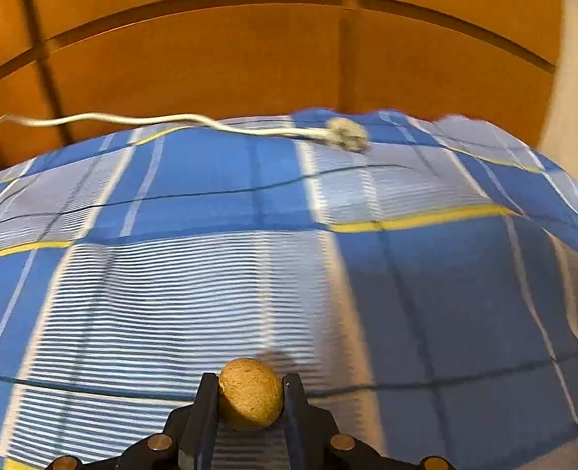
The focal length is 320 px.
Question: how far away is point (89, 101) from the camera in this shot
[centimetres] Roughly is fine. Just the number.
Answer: 33

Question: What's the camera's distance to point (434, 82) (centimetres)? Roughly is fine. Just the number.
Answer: 37

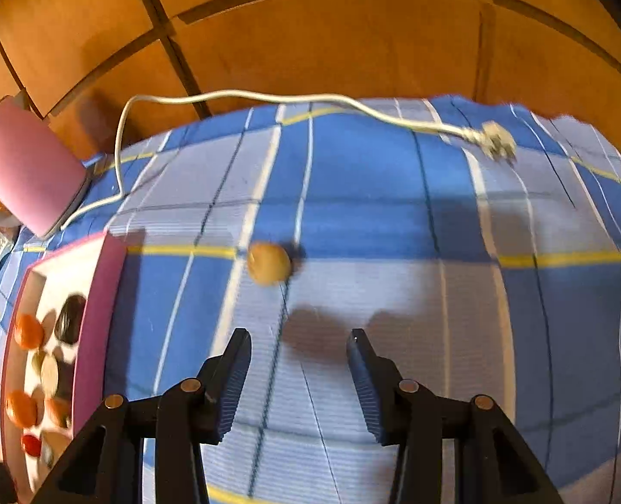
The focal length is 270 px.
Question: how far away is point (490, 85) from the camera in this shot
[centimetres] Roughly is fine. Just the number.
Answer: 23

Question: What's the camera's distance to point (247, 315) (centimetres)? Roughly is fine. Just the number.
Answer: 15

